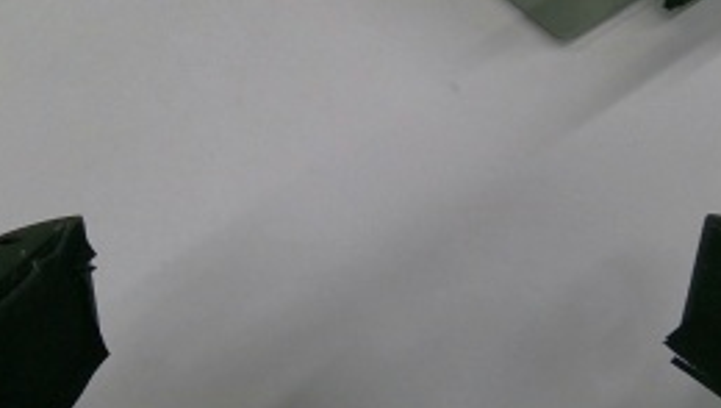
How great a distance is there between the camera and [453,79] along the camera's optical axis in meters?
0.15

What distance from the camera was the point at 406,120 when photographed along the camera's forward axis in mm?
150

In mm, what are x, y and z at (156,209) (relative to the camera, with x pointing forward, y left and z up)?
(149, 51, -2)

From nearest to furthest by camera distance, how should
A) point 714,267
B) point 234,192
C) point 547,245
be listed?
point 714,267 → point 547,245 → point 234,192

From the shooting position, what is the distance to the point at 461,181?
0.14 metres

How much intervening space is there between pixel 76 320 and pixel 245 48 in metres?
0.11

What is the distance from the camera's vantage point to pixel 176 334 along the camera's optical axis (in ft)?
0.43

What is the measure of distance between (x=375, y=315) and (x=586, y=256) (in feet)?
0.15

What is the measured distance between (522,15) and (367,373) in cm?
10.2

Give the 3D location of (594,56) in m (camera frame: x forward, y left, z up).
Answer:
(0.150, -0.057, 0.036)

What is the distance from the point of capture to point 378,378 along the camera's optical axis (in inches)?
4.67

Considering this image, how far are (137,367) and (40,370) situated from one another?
56mm

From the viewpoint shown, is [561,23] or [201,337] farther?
[561,23]

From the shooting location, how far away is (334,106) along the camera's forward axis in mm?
156

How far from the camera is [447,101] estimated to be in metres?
0.15

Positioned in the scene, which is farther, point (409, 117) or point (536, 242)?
point (409, 117)

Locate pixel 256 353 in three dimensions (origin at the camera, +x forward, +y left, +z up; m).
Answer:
(0.126, 0.022, -0.032)

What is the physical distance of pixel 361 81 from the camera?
15.9 centimetres

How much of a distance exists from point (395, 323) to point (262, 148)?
58 millimetres

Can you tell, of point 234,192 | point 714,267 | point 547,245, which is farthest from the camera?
point 234,192

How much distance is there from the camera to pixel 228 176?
0.15 m

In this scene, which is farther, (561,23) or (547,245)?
(561,23)

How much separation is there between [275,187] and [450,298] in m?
0.05
